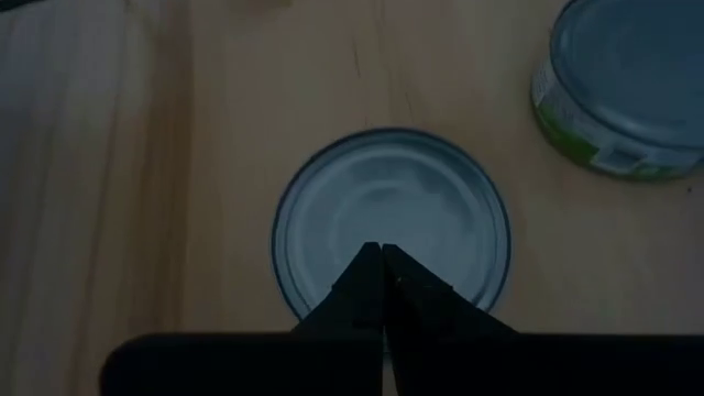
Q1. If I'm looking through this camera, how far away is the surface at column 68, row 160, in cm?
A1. Somewhere near 20.5 cm.

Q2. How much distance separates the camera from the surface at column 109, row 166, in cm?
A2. It's roughly 19.9 cm from the lens.

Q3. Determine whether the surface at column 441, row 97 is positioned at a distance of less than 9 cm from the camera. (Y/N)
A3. N

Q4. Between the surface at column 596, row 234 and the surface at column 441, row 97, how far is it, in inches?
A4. About 3.7 in.

